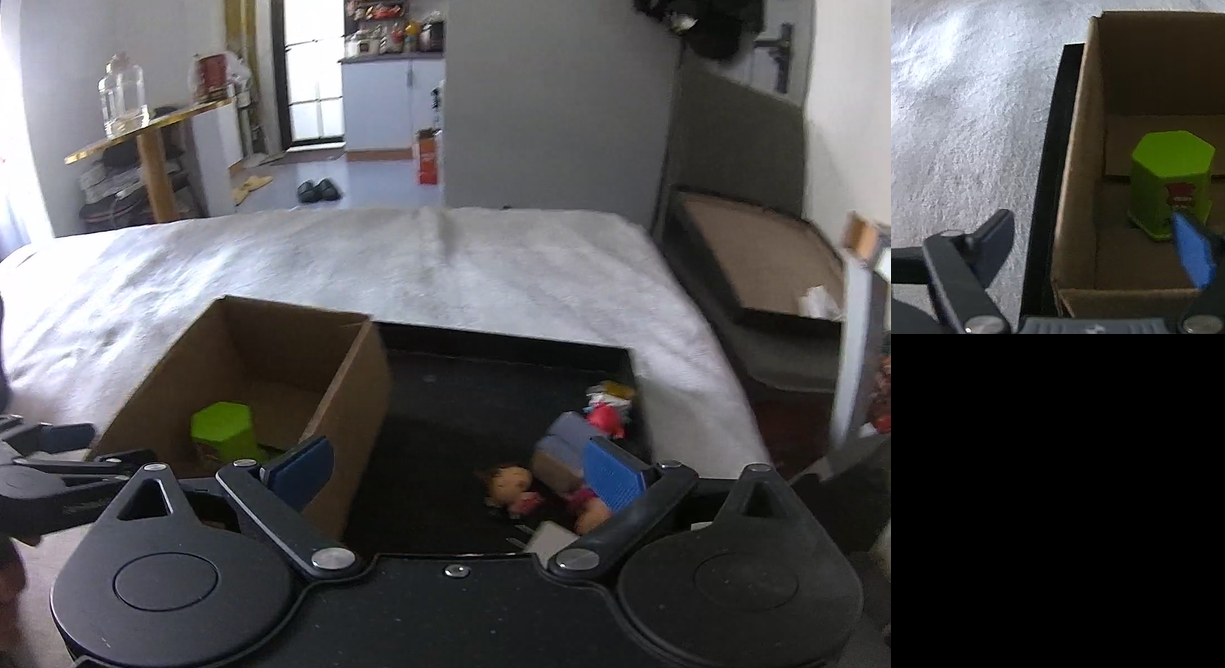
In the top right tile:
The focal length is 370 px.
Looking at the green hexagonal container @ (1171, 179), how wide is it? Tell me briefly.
4.4 cm, roughly.
